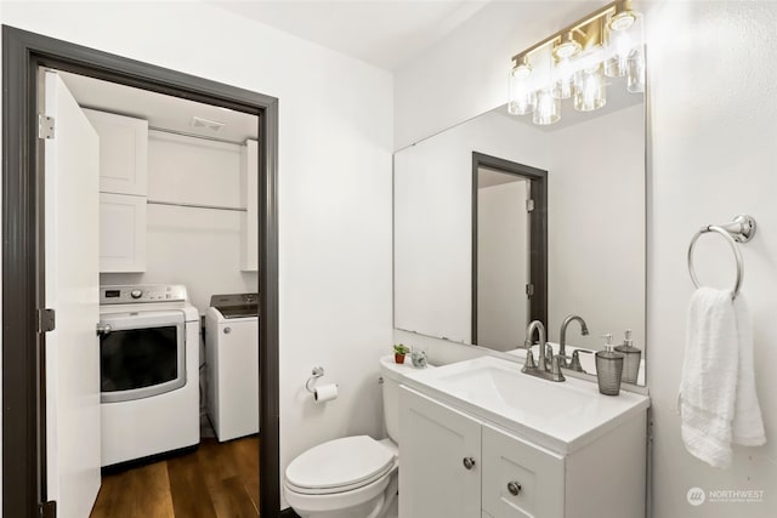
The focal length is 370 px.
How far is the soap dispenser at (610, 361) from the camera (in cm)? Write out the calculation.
Edges: (608, 333), (608, 396)
Real size ≈ 19.8 cm
Apparent size = 396 - 333 = 63 px
Distance = focal length · real size / apparent size = 370 · 19.8 / 63 = 116.3 cm
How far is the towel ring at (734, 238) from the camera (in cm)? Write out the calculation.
Edges: (754, 218), (732, 298)
Real size ≈ 21.2 cm
Apparent size = √((754 - 732)² + (298 - 218)²) = 83 px
Distance = focal length · real size / apparent size = 370 · 21.2 / 83 = 94.5 cm
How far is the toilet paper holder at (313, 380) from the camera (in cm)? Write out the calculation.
Edges: (320, 366), (308, 391)
Real size ≈ 14.8 cm
Apparent size = √((320 - 308)² + (391 - 366)²) = 28 px
Distance = focal length · real size / apparent size = 370 · 14.8 / 28 = 195.6 cm
